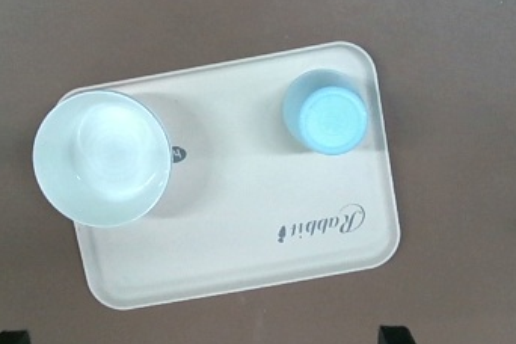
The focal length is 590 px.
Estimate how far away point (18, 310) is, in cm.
58.1
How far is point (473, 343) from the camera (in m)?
0.582
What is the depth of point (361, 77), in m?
0.545
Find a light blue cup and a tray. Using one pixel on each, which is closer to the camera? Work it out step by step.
Light blue cup: pixel (325, 110), depth ≈ 44.7 cm
Tray: pixel (258, 210), depth ≈ 56.5 cm
Compare the depths: 44.7 < 56.5
Answer: light blue cup
